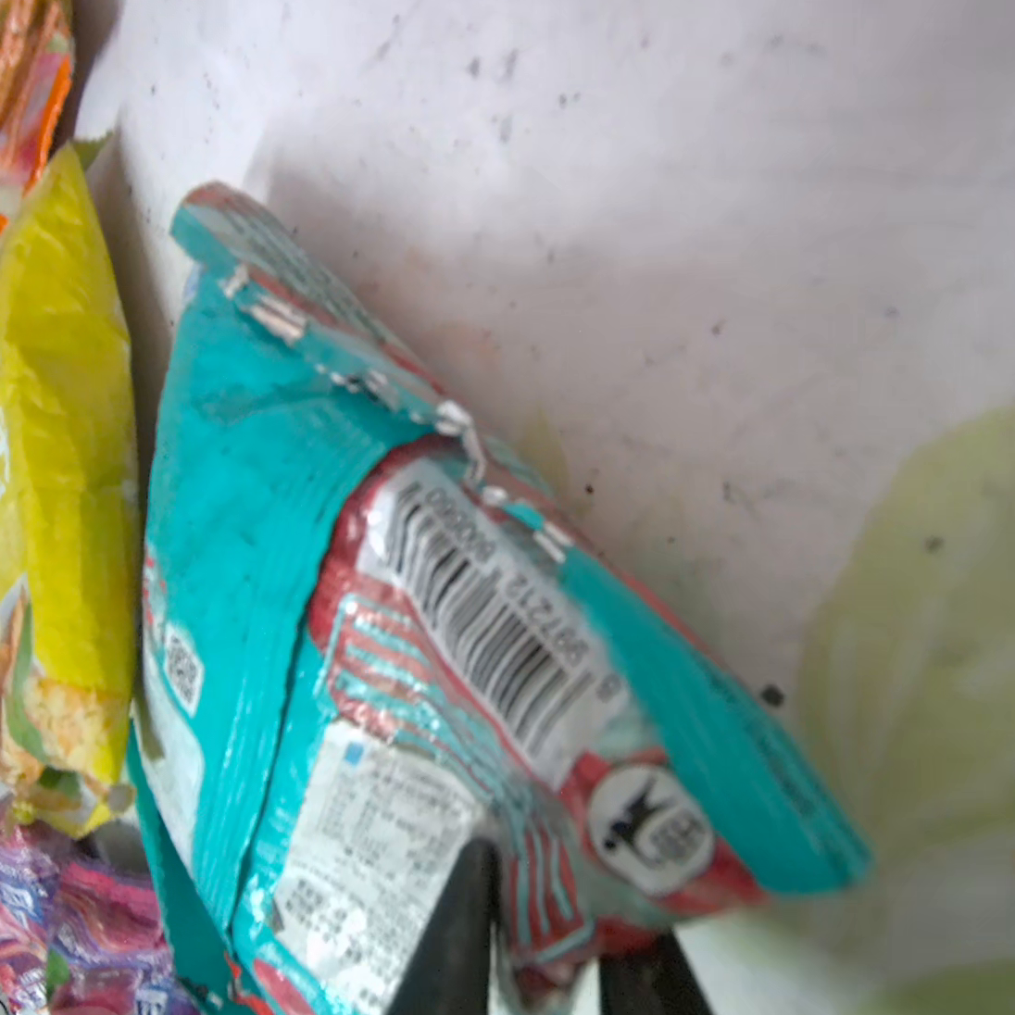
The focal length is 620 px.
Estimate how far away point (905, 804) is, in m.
0.073
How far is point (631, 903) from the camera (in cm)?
6.6
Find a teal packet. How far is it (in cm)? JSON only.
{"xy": [416, 679], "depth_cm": 7.9}
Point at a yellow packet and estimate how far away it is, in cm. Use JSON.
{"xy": [33, 394], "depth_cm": 13.0}
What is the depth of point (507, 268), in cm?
9.1
